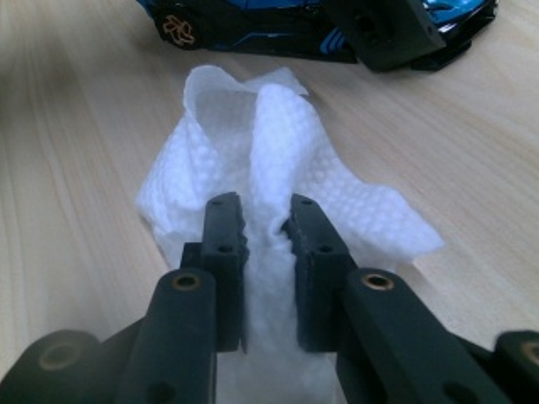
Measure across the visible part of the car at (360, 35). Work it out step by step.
Real size: about 13.4 cm
Edge pixels: (159, 35), (475, 35)
Size in the image = 475 - 159 = 316 px
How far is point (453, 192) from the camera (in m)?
0.11
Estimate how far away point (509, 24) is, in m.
0.14
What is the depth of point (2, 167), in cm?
17.1
